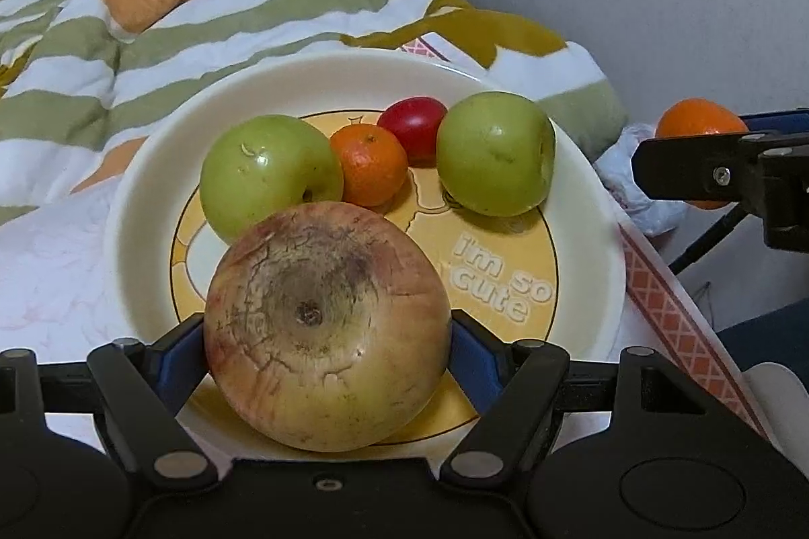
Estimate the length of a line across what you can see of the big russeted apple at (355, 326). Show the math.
Real span ≈ 6.5 cm
Endpoints: (204, 326), (451, 326)
Apparent span = 451 - 204 = 247 px
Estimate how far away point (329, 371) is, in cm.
11.4
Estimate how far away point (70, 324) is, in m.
0.19
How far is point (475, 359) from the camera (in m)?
0.12
